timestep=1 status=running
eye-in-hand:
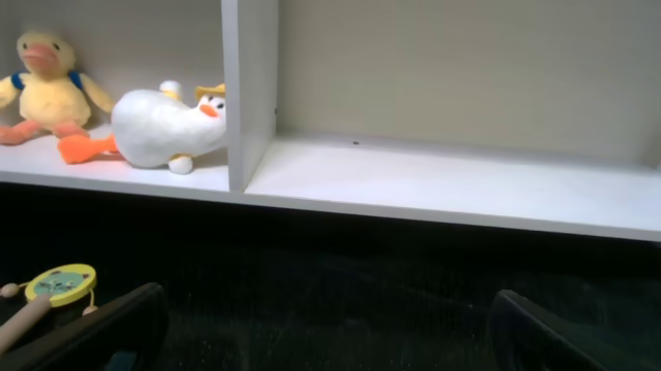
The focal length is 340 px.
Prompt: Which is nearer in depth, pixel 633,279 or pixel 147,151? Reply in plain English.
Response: Closer: pixel 147,151

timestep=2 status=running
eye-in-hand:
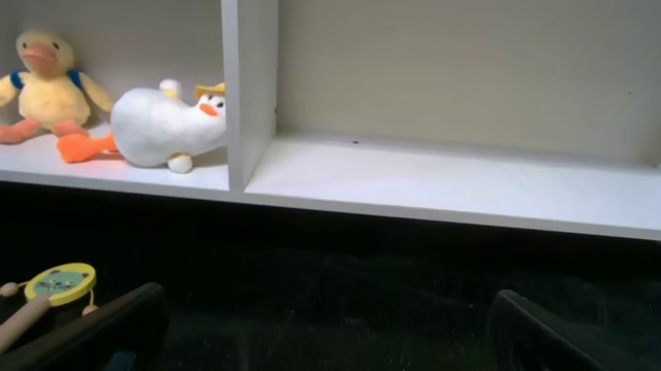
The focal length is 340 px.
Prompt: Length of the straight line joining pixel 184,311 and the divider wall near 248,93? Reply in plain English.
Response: It comes to 8.0 inches.

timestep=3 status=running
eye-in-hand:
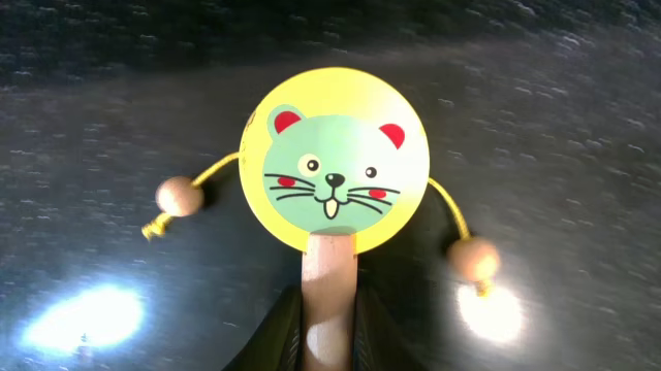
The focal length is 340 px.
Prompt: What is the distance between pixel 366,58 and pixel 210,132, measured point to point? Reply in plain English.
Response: ~2.0 inches

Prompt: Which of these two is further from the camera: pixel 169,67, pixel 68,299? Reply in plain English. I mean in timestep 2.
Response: Pixel 169,67, I'd say.

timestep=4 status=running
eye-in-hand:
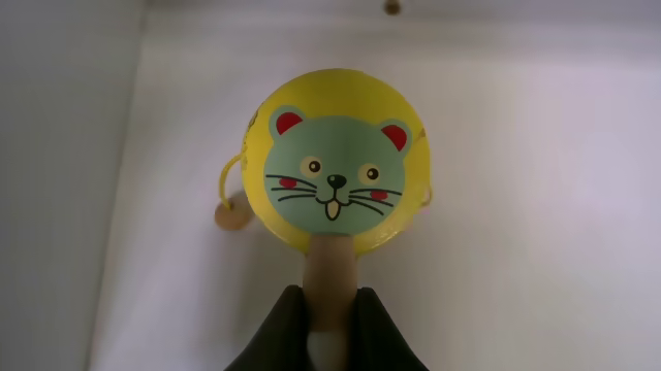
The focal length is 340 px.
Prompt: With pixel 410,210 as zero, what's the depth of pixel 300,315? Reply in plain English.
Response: Roughly -0.8 inches.

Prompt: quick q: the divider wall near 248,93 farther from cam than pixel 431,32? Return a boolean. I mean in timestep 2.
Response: false

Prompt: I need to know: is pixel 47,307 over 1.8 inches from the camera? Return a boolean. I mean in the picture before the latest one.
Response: true

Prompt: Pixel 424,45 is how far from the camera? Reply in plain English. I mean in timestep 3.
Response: Roughly 3.8 inches.

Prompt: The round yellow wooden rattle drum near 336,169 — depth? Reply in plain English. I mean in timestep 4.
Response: Around 3.9 inches.

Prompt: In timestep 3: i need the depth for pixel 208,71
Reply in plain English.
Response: Depth: 4.1 inches.

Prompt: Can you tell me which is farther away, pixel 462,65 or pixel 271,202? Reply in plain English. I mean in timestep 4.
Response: pixel 462,65

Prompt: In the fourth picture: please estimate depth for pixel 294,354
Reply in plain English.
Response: 2.6 inches or so.

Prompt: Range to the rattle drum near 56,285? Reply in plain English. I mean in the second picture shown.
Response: Estimated at 11.6 inches.

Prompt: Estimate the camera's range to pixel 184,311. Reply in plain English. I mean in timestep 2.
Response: 11.7 inches or so.

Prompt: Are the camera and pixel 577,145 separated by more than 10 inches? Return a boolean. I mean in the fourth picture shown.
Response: false

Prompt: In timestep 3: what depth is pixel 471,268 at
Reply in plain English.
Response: Roughly 3.6 inches from the viewpoint.

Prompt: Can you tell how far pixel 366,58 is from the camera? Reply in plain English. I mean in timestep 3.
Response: The depth is 3.9 inches.

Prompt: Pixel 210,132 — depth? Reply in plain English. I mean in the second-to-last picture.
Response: It's 4.1 inches away.

